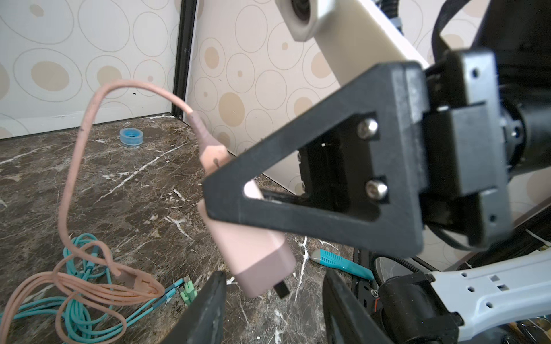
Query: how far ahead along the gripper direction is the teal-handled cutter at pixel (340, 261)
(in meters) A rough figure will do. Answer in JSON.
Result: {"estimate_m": 0.24}
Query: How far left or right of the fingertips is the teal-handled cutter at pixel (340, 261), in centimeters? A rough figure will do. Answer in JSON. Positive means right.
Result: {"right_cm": 15}
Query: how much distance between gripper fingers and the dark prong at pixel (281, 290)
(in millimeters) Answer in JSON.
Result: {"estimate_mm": 6}
